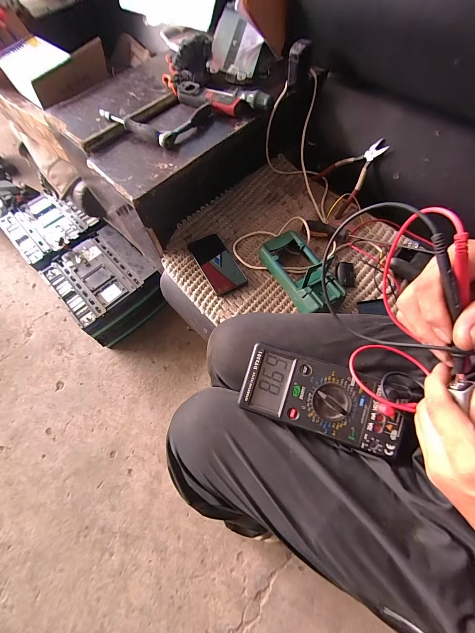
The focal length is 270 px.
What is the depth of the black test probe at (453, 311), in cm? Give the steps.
Endpoints: (440, 233), (463, 373)
True size ≈ 10.9 cm
Size in pixels = √((463 - 440)² + (373 - 233)²) = 142 px
Distance = focal length × true size / size in pixels = 270 × 10.9 / 142 = 20.7 cm
